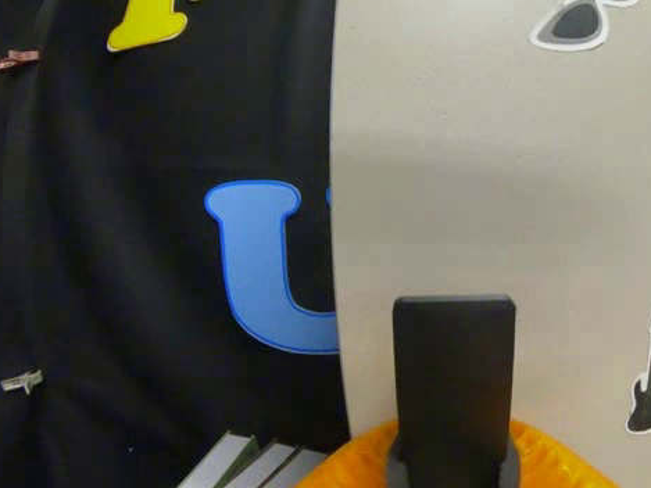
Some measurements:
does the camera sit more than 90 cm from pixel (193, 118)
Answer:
no
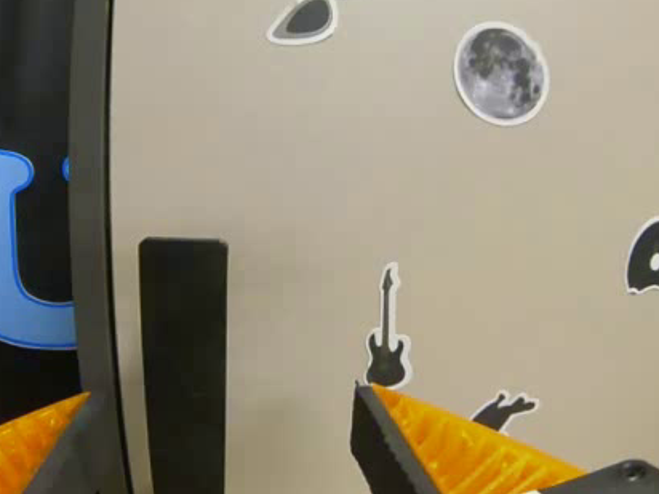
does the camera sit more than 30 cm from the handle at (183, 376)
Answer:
no
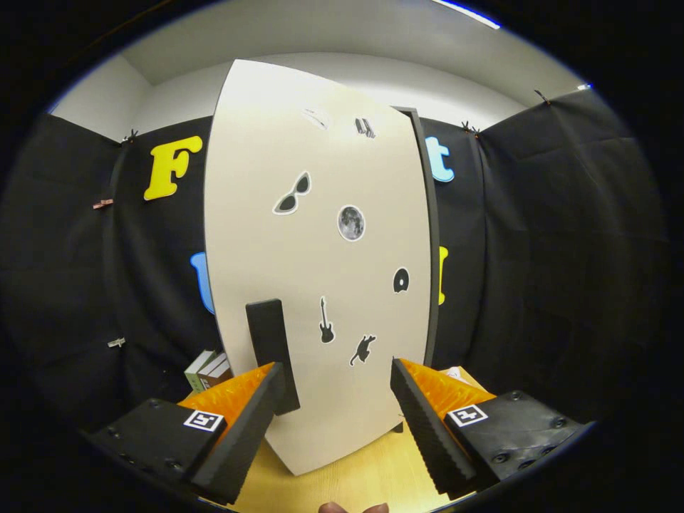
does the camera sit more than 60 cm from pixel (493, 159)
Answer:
yes
